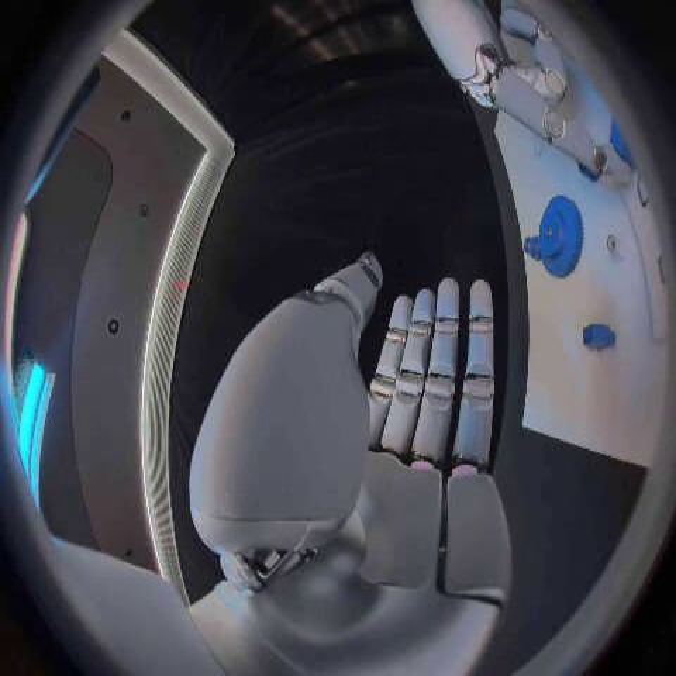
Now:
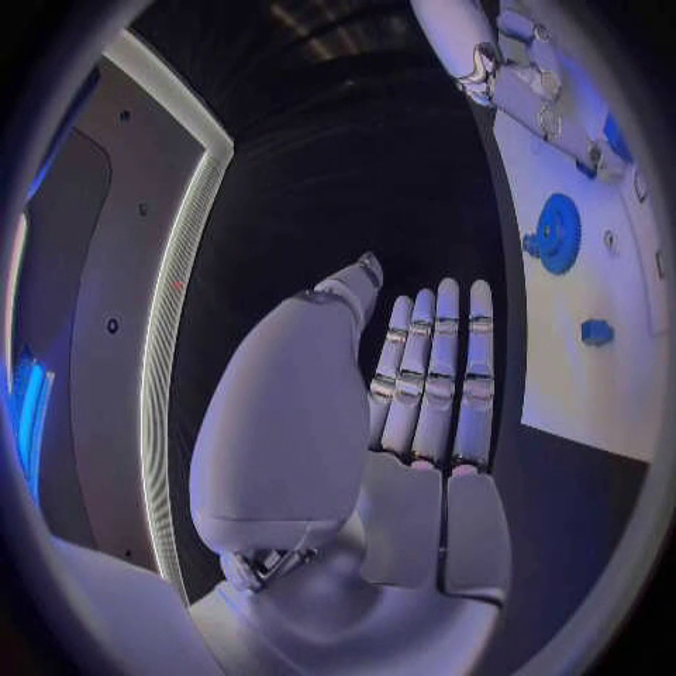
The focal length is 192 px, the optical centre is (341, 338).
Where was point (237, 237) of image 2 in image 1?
[238, 237]
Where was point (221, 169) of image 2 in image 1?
[222, 170]
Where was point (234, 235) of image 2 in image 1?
[235, 236]
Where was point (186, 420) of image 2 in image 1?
[187, 420]
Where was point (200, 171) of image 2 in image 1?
[201, 171]
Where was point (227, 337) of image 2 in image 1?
[228, 337]
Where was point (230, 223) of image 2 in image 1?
[231, 223]
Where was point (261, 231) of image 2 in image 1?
[261, 232]
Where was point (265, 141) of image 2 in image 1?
[266, 142]
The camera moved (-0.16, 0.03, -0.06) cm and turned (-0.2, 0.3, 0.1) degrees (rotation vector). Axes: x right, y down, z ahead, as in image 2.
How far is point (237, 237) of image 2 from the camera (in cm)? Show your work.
Match in image 1: (238, 237)
Lens distortion: too large to triangulate
Estimated depth ≈ 85.9 cm
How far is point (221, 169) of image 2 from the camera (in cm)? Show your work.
Match in image 1: (222, 170)
Lens distortion: too large to triangulate
Estimated depth ≈ 115.7 cm
